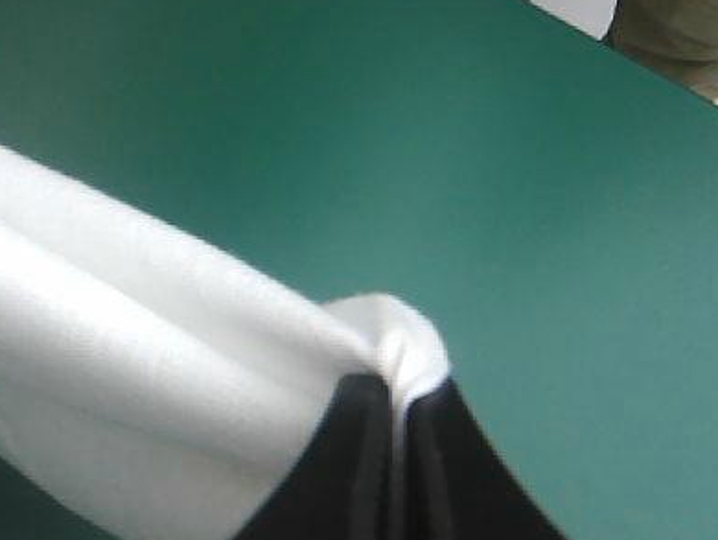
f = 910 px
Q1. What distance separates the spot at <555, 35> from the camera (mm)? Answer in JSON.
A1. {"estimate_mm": 635}

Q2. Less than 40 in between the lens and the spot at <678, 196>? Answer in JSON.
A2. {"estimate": true}

